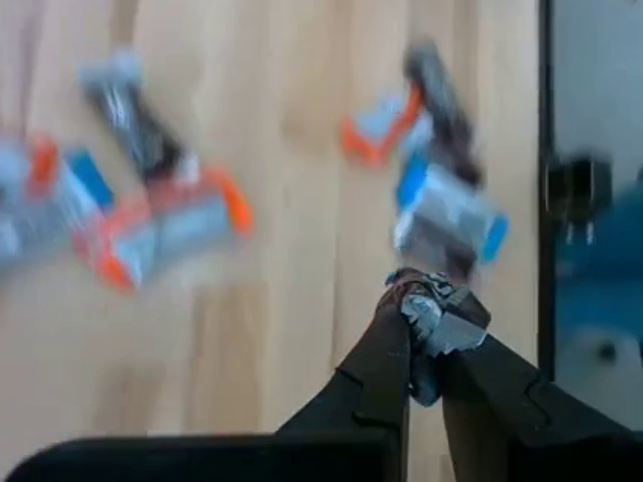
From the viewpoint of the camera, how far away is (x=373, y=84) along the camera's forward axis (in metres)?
0.35

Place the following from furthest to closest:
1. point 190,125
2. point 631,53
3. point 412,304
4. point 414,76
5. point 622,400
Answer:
point 631,53, point 622,400, point 414,76, point 190,125, point 412,304

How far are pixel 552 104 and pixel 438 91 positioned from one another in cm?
14.0

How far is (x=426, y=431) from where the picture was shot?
0.34m

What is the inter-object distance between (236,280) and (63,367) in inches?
3.75

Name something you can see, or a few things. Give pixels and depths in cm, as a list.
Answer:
- dark wrapped candy (440,317): 9.6 cm

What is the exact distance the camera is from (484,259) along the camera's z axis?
0.37 metres

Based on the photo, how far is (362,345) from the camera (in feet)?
0.28

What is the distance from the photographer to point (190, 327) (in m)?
0.28

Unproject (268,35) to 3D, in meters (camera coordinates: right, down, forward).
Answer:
(-0.033, -0.130, 0.318)

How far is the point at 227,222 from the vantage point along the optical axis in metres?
0.28

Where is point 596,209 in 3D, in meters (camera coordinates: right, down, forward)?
(0.213, -0.025, 0.359)

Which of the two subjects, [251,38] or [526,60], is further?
[526,60]

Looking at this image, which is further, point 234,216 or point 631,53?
point 631,53

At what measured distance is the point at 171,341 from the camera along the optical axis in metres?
0.28

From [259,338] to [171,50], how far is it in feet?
0.57

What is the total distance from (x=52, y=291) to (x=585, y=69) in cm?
183.1

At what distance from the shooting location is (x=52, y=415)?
0.834 feet
